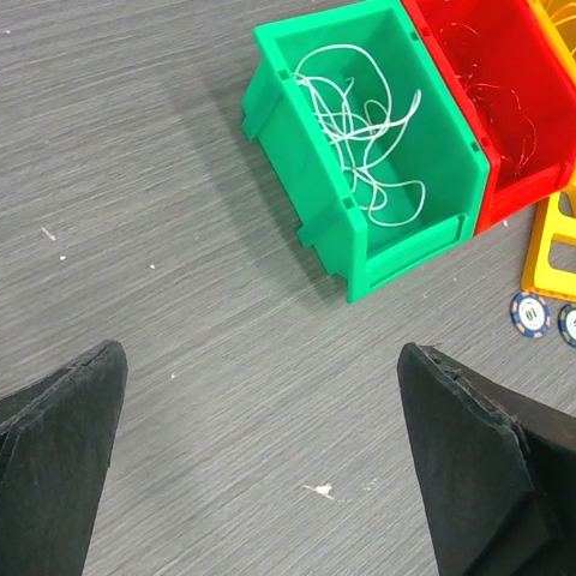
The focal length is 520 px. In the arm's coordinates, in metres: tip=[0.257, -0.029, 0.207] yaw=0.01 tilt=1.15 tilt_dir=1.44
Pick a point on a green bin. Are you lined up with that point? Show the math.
Green bin: at (450, 159)
Going straight down, the gripper lands at: (179, 393)
Offset right in the image ≈ 0.175 m
Offset up in the image ≈ 0.163 m
Image right, in the arm's axes = (cos(yaw), sin(yaw)) = (cos(0.01), sin(0.01)) = (1.000, 0.010)
Image up, in the arm's axes = (-sin(yaw), cos(yaw)) = (-0.010, 1.000)
Move = offset right · image right + offset up · image up = 0.175 · (1.000, 0.010) + 0.163 · (-0.010, 1.000) = (0.173, 0.165) m
Goal = tip + move = (0.257, -0.029) + (0.173, 0.165) = (0.430, 0.136) m
Distance to move = √(0.173² + 0.165²) = 0.239 m
Lined up (within 0.02 m)? 0.239 ≥ 0.02, so no
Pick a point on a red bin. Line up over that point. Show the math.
Red bin: at (517, 96)
Going straight down, the gripper lands at: (179, 393)
Offset right in the image ≈ 0.266 m
Offset up in the image ≈ 0.249 m
Image right, in the arm's axes = (cos(yaw), sin(yaw)) = (cos(0.01), sin(0.01)) = (1.000, 0.010)
Image up, in the arm's axes = (-sin(yaw), cos(yaw)) = (-0.010, 1.000)
Move = offset right · image right + offset up · image up = 0.266 · (1.000, 0.010) + 0.249 · (-0.010, 1.000) = (0.264, 0.252) m
Goal = tip + move = (0.257, -0.029) + (0.264, 0.252) = (0.521, 0.223) m
Distance to move = √(0.264² + 0.252²) = 0.365 m
Lined up to begin with (within 0.02 m)? 0.365 ≥ 0.02, so no
